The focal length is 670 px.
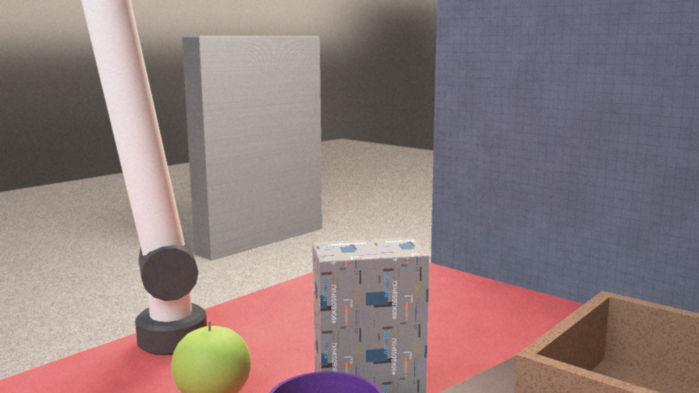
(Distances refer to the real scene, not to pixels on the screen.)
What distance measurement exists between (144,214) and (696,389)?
0.595 metres

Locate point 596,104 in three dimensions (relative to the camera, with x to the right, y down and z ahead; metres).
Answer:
(0.371, -0.138, 1.013)

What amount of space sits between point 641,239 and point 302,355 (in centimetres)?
55.7

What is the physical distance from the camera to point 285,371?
71.9 cm

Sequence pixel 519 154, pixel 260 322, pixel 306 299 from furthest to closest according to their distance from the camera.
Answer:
pixel 519 154, pixel 306 299, pixel 260 322

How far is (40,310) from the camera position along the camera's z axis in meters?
2.549

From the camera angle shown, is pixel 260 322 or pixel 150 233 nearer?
pixel 150 233

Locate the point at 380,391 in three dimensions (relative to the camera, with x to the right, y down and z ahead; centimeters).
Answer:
(2.2, 14.3, 49.2)

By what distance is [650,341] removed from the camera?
0.698 metres

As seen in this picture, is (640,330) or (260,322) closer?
(640,330)

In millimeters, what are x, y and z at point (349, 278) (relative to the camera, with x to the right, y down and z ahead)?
(0, 70, 573)

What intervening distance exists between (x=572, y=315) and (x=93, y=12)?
0.565 metres

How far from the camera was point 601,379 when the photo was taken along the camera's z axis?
0.544 m

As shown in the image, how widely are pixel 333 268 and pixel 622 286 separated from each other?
25.18 inches

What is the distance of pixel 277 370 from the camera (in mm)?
721

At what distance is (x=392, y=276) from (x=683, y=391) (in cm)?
33.1

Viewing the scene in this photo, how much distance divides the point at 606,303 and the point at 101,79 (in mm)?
579

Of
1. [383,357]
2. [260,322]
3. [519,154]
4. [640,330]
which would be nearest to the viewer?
[383,357]

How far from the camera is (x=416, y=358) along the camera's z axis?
600 millimetres

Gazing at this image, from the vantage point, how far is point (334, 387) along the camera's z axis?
1.707ft

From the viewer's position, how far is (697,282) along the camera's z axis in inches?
37.70

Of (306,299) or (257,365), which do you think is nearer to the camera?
(257,365)

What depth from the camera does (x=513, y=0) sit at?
42.35 inches
